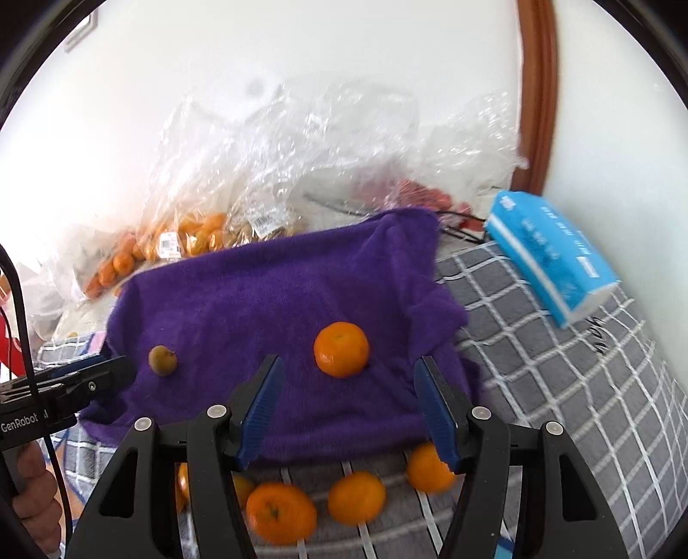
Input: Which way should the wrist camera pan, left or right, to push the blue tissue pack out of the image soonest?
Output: left
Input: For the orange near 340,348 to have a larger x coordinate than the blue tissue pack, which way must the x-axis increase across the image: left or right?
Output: left
